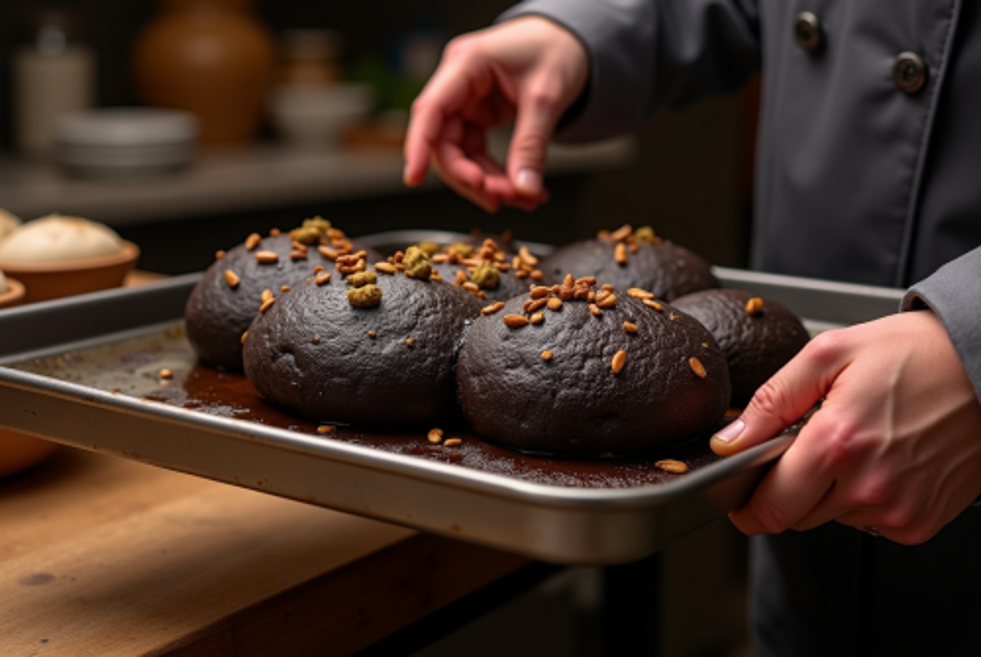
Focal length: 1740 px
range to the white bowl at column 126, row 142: 204.4 centimetres
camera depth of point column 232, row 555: 102.4 centimetres
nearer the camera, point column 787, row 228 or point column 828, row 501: Point column 828, row 501
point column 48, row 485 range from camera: 110.8 centimetres
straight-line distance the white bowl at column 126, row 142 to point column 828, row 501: 132.3 centimetres
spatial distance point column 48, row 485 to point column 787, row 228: 55.2 centimetres
